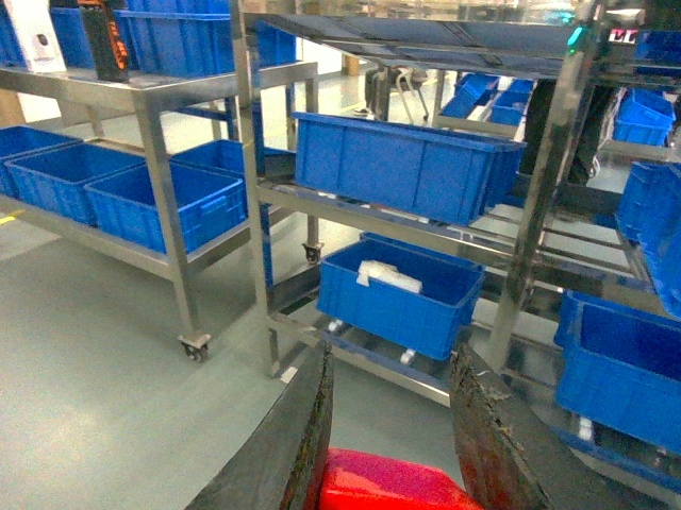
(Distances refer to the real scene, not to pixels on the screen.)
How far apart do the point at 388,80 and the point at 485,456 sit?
1.651m

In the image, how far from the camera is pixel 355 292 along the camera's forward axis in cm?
121.1

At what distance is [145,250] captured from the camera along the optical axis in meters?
1.367

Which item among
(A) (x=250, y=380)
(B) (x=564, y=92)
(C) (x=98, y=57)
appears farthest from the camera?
(A) (x=250, y=380)

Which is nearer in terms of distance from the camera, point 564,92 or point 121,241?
point 564,92

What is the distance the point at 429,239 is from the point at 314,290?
0.693 metres

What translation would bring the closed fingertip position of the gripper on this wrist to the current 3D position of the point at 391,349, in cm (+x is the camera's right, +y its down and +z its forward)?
(13.0, 24.4, 125.0)

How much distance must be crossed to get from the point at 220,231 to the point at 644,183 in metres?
1.213

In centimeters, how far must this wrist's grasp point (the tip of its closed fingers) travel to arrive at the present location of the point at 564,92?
72.5

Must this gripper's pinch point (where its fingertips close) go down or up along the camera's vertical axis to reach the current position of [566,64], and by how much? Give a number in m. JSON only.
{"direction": "up", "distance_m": 0.336}

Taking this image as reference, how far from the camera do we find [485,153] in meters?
0.840

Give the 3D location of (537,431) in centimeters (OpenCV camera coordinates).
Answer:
(3.2, 2.8, 7.1)

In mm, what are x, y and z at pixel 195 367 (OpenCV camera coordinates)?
(-517, 351, 1459)

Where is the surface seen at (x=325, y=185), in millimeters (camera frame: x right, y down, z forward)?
(-53, -192, 1039)

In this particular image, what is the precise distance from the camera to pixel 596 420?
3.258ft

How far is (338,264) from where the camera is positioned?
1347 millimetres

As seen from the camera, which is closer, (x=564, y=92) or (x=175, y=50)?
(x=564, y=92)

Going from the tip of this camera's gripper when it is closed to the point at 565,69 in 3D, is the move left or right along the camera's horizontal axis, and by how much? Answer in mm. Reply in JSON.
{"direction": "right", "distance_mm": 332}

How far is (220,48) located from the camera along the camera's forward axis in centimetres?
125.6

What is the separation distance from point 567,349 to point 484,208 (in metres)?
0.434

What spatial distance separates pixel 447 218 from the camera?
0.915 meters

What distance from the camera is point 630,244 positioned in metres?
1.019

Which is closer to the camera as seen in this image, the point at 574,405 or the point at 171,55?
the point at 574,405

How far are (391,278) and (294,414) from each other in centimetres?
109.7

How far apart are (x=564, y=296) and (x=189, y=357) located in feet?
4.132

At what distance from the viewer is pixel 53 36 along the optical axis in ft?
4.344

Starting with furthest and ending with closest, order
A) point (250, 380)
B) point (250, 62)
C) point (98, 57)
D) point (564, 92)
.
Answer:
point (250, 380) > point (98, 57) > point (250, 62) > point (564, 92)
